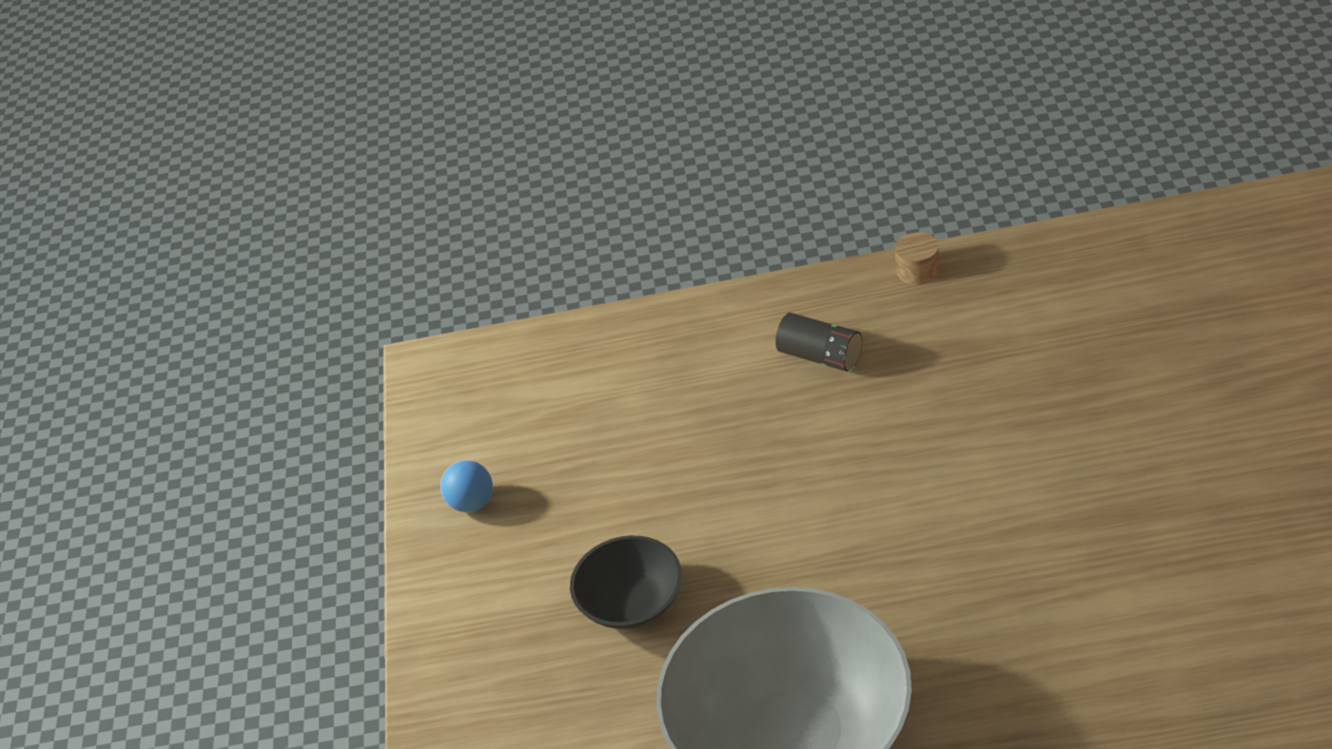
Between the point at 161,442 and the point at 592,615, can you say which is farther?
the point at 161,442

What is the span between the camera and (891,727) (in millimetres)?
1225

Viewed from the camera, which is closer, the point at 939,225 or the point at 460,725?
the point at 460,725

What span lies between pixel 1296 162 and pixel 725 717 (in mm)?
1874

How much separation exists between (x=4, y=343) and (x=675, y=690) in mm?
2043

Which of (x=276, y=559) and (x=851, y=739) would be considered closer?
(x=851, y=739)

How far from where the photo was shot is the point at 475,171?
3.12 m

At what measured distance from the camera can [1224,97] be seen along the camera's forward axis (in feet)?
9.70

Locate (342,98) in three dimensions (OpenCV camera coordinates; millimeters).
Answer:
(-568, -485, 3322)

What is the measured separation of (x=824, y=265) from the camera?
1.59 metres

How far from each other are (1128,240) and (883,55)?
1.67 metres

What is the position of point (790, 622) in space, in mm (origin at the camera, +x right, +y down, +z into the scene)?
(85, 170, 1296)

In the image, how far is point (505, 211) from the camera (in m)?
3.03

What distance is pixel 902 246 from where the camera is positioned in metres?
1.55

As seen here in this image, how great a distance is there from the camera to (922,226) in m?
2.85

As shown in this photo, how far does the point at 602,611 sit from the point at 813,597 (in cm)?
16.5

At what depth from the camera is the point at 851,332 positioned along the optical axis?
58.32 inches
